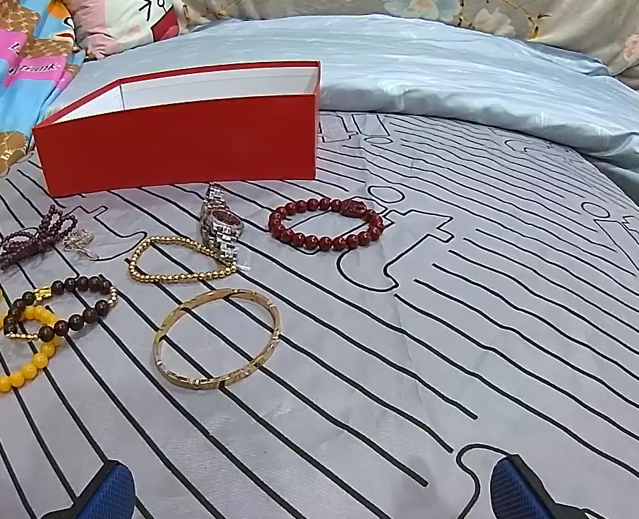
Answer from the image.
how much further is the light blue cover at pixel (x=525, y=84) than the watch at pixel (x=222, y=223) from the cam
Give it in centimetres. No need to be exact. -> 38 centimeters
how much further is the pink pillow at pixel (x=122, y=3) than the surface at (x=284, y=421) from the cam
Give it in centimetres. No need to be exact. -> 71 centimeters
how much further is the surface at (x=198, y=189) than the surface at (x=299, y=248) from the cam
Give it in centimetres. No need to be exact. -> 7 centimeters
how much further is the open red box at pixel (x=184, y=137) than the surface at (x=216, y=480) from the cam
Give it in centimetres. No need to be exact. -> 17 centimeters
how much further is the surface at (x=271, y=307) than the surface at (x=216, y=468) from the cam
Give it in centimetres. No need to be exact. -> 7 centimeters
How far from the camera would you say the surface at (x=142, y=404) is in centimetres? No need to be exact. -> 16 centimeters
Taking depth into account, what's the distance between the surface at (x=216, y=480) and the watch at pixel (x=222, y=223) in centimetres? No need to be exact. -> 16 centimeters
